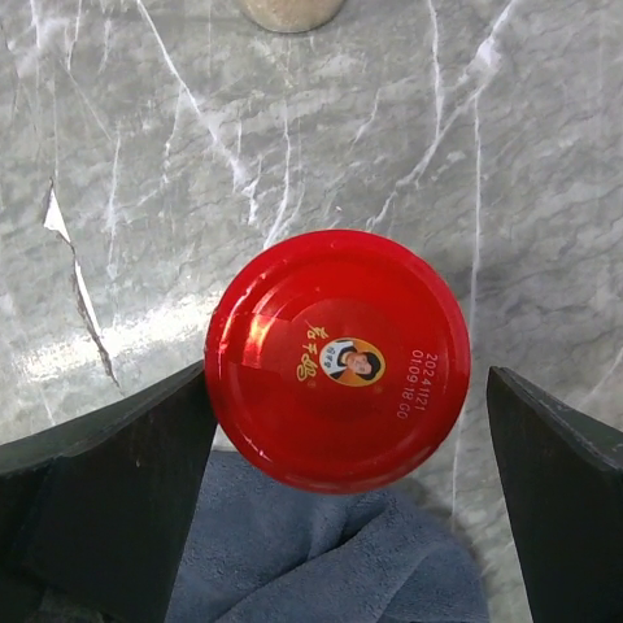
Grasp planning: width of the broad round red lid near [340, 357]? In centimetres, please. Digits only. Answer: 6.6
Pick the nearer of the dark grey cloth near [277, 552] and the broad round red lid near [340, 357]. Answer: broad round red lid
